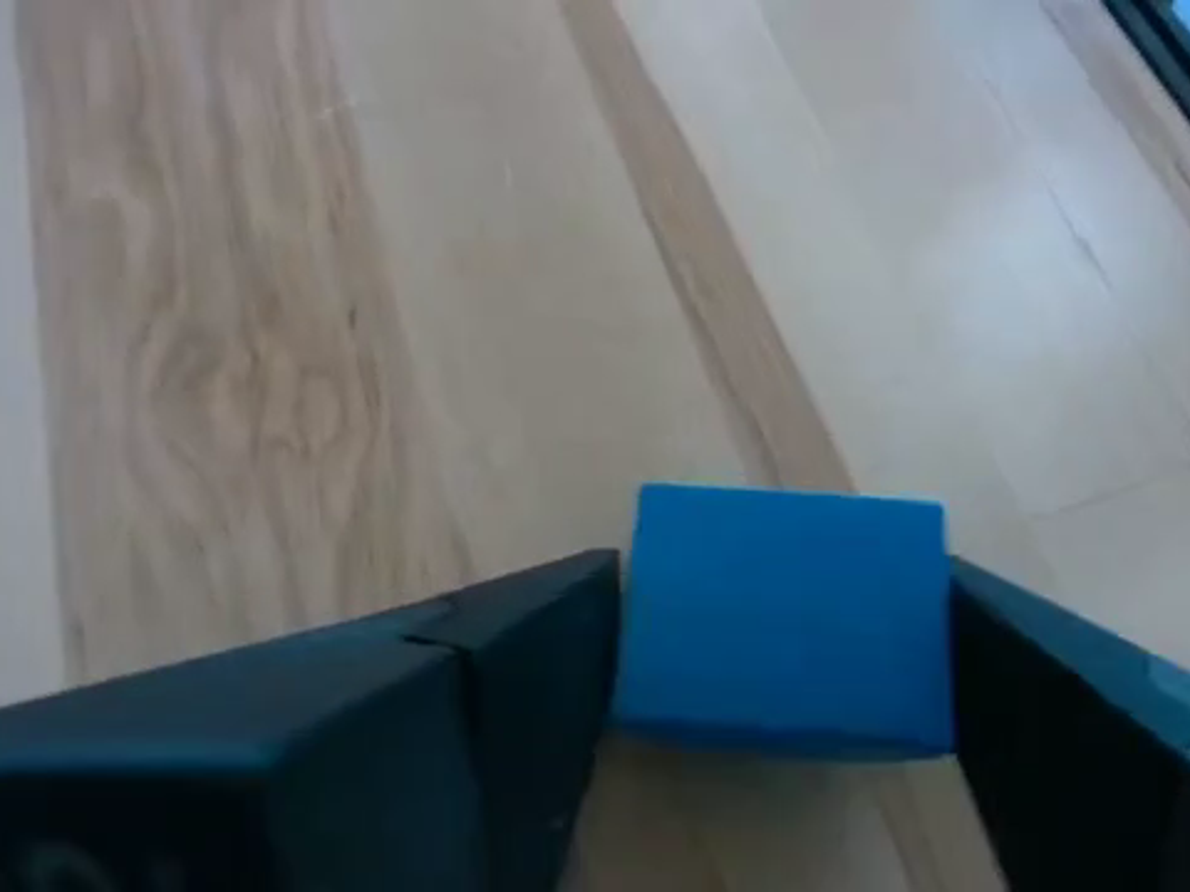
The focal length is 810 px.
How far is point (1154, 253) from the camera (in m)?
0.17
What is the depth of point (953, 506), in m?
0.13
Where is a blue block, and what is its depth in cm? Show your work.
Position in the image: (784, 623)
Opposite edges: (627, 613), (948, 633)
Size in the image = sqrt((948 - 627)^2 + (633 - 613)^2) = 322 px
Real size: about 3.7 cm
Depth = focal length * real size / size in the image = 810 * 3.7 / 322 = 9.3 cm
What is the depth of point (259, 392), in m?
0.11
